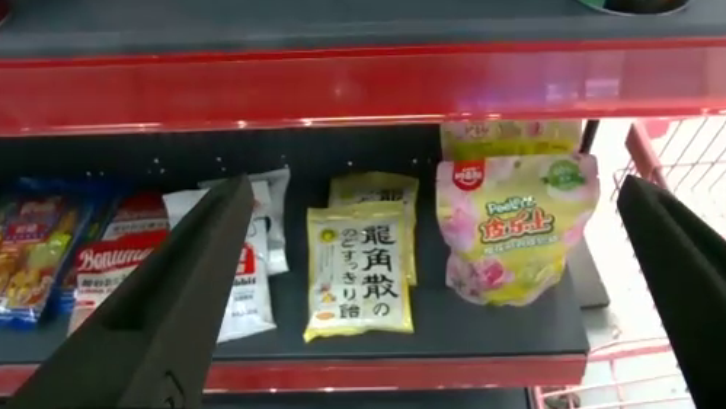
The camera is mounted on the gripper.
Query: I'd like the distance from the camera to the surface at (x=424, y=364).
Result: It's about 553mm away.
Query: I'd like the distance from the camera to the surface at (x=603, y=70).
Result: It's about 226mm away.
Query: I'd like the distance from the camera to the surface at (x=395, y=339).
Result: It's about 566mm away.
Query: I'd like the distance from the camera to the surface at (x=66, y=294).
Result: It's about 640mm away.
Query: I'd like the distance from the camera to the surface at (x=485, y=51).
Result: It's about 226mm away.
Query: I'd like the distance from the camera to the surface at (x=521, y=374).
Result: It's about 552mm away.
